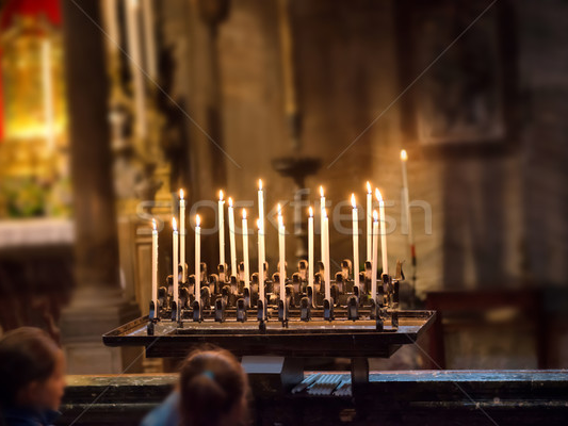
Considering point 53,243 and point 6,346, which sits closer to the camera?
point 6,346

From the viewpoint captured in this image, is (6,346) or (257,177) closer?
(6,346)

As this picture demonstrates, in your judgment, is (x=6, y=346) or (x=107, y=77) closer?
(x=6, y=346)

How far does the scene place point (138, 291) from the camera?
443cm

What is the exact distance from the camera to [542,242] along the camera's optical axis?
477 cm

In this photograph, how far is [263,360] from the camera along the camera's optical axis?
2768 mm

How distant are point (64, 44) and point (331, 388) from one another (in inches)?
127

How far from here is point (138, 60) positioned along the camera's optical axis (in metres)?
5.07

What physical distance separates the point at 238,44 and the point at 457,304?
216cm

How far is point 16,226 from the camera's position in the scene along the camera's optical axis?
19.0 ft

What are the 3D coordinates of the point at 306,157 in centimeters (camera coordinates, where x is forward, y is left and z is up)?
(468, -14, 34)

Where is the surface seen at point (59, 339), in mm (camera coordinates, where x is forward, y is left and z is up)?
(4628, 1347, -757)

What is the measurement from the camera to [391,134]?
15.4 ft

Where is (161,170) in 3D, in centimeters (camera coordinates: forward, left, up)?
(480, 76, 26)

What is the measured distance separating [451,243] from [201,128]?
1.73 m

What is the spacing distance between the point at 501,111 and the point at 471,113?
0.19 metres

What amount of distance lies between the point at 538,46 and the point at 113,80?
2712 mm

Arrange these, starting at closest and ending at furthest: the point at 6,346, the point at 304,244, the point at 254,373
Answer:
the point at 6,346, the point at 254,373, the point at 304,244

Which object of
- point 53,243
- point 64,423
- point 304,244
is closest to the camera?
point 64,423

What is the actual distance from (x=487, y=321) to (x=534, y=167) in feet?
3.24

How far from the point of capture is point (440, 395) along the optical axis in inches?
116

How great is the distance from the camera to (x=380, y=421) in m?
2.91

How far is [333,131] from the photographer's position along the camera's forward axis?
485 centimetres
